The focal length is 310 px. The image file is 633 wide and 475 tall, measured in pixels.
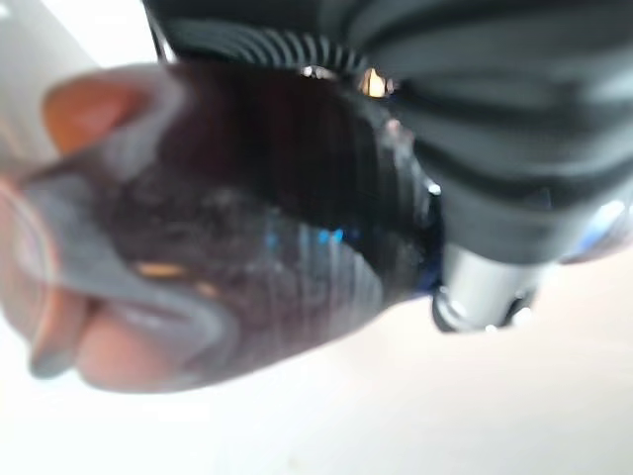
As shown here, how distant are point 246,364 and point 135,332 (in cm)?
2.8

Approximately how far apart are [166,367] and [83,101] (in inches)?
2.53

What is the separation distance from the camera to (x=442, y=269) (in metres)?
0.091

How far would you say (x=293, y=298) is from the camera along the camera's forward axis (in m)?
0.078

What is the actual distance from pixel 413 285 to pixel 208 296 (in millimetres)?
58

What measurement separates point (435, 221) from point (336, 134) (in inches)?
1.53

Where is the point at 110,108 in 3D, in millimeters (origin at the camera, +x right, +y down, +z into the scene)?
(-47, -32, 67)

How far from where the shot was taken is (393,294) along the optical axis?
91 millimetres

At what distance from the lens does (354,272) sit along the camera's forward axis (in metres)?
0.082

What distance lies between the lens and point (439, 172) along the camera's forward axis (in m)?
0.064

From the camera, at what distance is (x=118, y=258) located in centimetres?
6.5

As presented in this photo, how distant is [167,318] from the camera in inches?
2.81

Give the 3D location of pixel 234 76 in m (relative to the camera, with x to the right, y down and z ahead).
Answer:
(-0.020, -0.040, 0.070)

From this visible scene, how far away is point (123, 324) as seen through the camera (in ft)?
0.235
